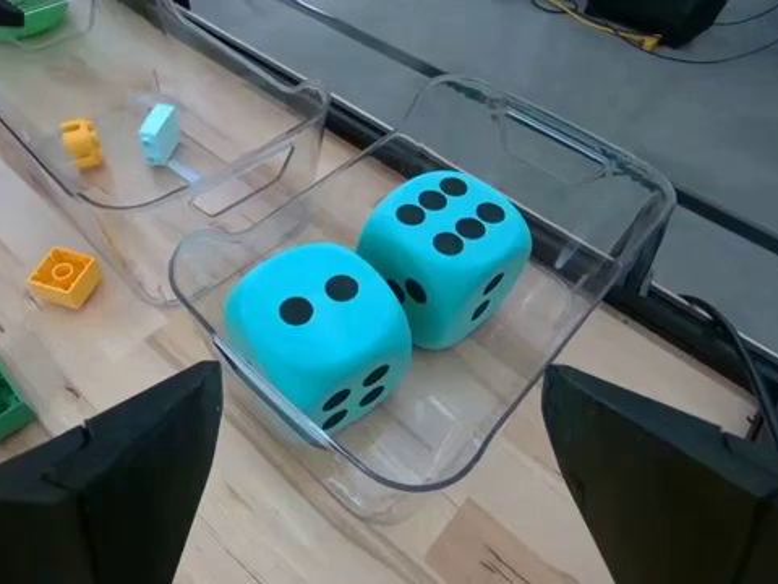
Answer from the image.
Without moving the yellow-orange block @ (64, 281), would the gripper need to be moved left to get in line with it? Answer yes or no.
Yes.
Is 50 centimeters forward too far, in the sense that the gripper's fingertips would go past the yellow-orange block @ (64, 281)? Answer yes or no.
Yes.
